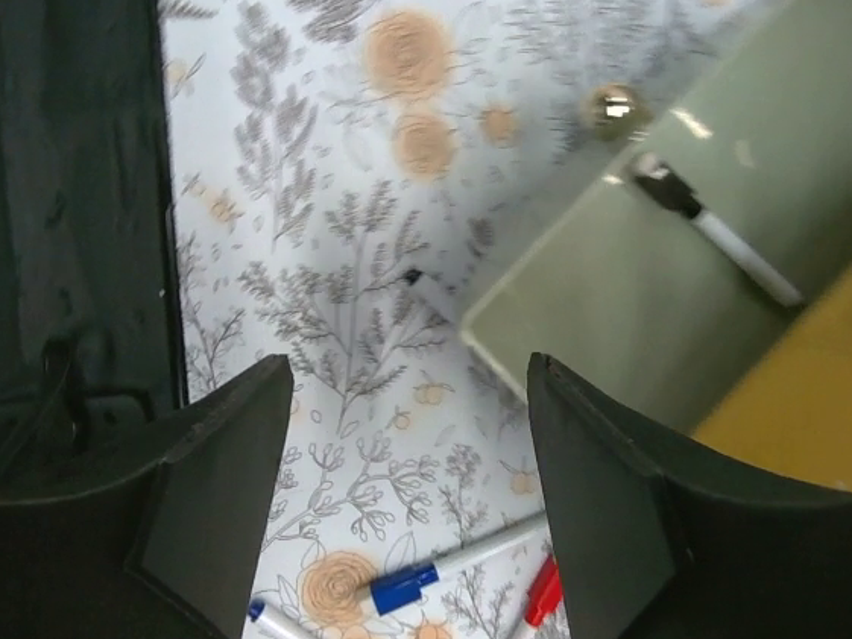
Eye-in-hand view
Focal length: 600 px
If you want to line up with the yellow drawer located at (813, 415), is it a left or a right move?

Hmm, right.

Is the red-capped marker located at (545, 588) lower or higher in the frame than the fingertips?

The red-capped marker located at (545, 588) is lower in the frame.

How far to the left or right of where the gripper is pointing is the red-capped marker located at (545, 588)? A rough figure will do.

Best guess: 69 mm to the right.

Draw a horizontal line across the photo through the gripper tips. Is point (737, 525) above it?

No.

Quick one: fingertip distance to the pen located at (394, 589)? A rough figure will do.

About 184 mm straight-line.

